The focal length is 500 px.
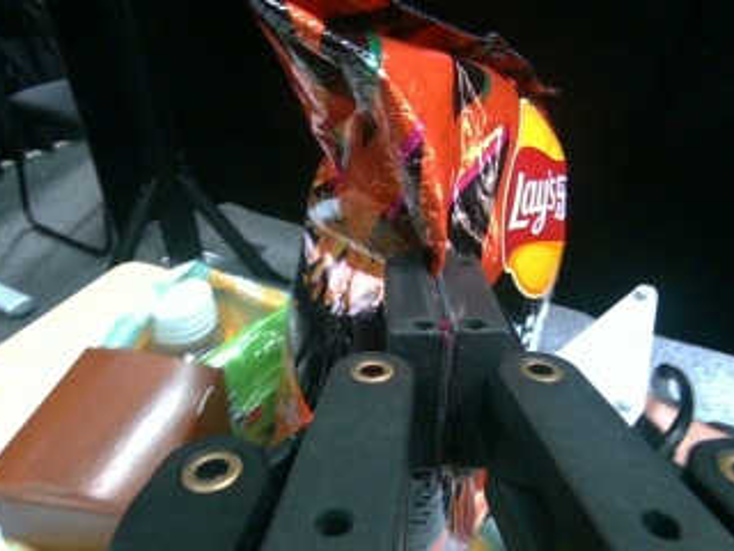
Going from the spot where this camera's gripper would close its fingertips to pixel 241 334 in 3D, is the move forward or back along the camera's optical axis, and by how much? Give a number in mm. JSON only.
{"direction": "forward", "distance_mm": 130}

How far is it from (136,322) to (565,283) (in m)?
1.16

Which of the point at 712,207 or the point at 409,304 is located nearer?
the point at 409,304

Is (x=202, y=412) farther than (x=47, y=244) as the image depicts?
No

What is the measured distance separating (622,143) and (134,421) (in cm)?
106.0

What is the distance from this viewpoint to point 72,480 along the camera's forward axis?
0.13 metres

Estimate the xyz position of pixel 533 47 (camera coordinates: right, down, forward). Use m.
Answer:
(0.322, -0.442, 0.949)

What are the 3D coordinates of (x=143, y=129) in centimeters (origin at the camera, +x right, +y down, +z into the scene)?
(-57.3, -37.5, 128.5)

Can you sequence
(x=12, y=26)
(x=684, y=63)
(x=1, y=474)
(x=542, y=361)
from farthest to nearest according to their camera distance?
(x=12, y=26) → (x=684, y=63) → (x=1, y=474) → (x=542, y=361)

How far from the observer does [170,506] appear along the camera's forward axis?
0.05m

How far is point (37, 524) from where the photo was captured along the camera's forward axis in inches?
5.34

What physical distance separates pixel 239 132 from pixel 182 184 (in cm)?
21.8

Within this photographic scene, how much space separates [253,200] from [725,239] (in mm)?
1210

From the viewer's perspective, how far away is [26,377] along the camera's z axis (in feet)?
1.38

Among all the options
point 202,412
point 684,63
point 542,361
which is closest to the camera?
point 542,361

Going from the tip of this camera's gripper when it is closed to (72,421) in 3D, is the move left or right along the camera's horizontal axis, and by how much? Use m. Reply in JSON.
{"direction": "left", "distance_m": 0.099}

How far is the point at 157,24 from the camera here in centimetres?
118.9

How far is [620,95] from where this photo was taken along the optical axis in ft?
3.06

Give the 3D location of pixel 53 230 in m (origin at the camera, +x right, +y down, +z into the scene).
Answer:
(-1.014, -0.145, 1.626)

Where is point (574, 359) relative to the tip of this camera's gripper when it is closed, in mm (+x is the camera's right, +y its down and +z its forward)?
(86, 33, 122)

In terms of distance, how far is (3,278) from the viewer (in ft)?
4.71

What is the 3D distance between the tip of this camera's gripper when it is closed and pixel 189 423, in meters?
0.09

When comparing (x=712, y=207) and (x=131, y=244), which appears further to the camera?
(x=131, y=244)

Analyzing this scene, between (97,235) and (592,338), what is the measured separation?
172.7cm

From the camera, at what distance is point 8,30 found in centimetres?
126.7

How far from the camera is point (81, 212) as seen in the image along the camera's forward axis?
5.754 ft

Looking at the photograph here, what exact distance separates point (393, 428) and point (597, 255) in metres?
1.20
